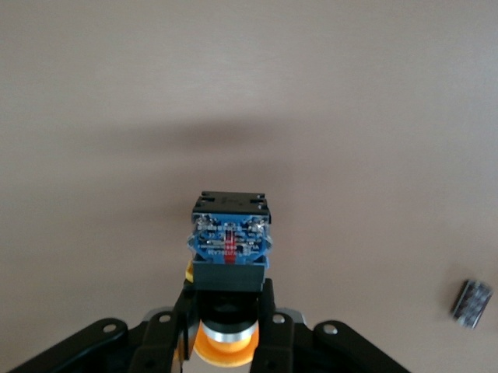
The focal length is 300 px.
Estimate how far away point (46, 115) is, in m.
0.31
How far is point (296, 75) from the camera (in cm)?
32.7
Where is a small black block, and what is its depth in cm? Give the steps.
Location: (472, 301)
Edge pixels: (459, 323), (481, 282)
Size in pixels = sqrt((481 - 459)^2 + (323 - 282)^2) = 47 px
Real size: about 6.6 cm
Distance = focal length * real size / size in pixels = 300 * 6.6 / 47 = 42.1 cm
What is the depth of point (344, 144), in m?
0.35
